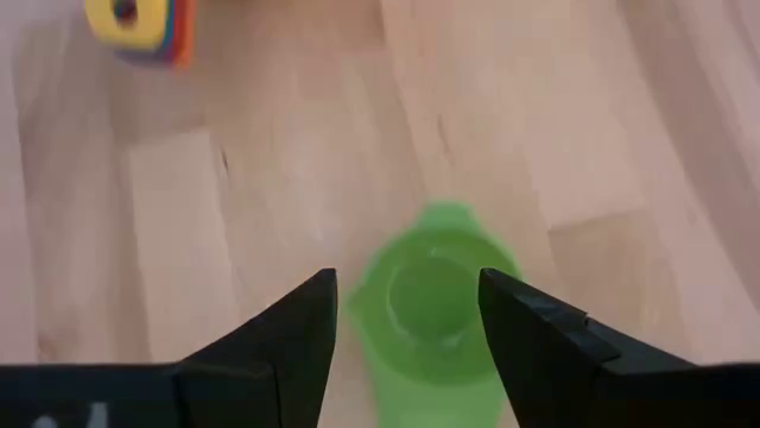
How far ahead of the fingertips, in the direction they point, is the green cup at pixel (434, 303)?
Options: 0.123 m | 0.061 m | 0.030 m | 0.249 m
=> 0.030 m
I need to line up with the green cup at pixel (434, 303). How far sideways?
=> 0.011 m to the right
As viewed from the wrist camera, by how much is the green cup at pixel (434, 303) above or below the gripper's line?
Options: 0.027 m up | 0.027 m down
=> 0.027 m down
